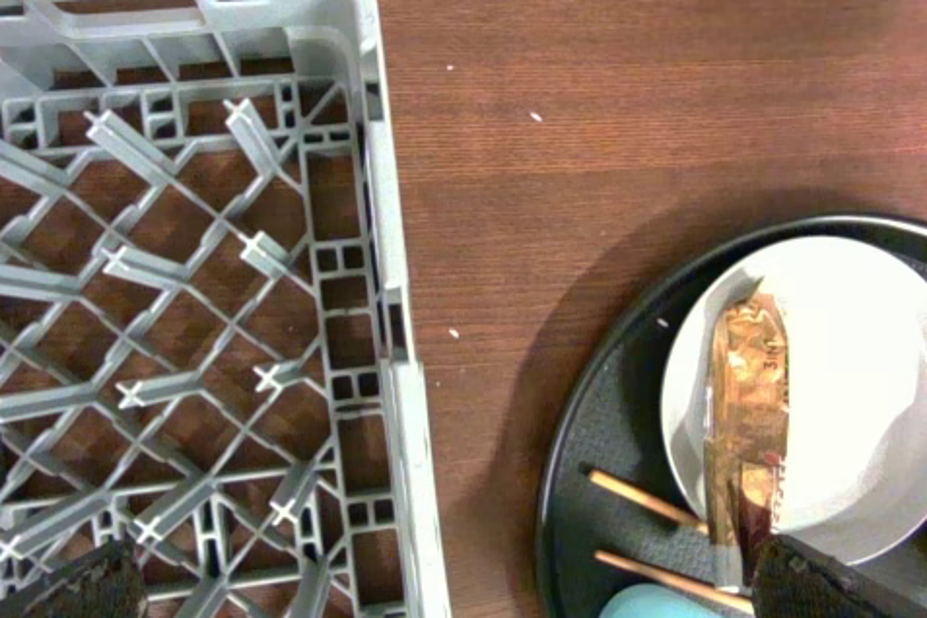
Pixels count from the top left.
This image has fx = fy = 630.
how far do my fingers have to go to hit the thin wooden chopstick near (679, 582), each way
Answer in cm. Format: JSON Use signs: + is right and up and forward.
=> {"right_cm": 12.8, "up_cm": -20.5, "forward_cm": 19.4}
